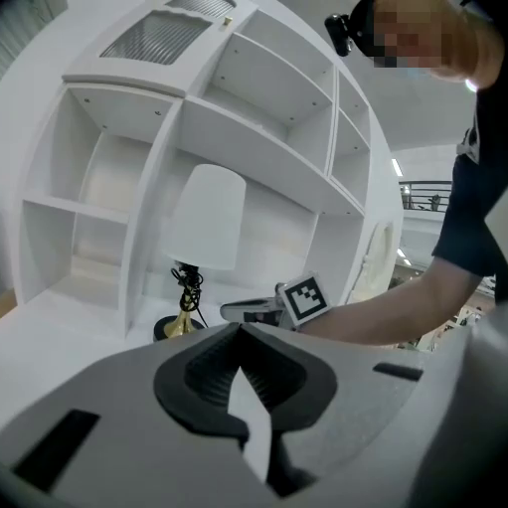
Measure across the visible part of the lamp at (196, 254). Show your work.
Real size: about 12.4 cm
Edges: (162, 249), (234, 260)
Size in the image = sqrt((234 - 162)^2 + (260 - 249)^2) = 73 px
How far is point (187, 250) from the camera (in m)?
0.226
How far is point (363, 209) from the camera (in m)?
0.479
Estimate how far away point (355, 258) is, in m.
0.516
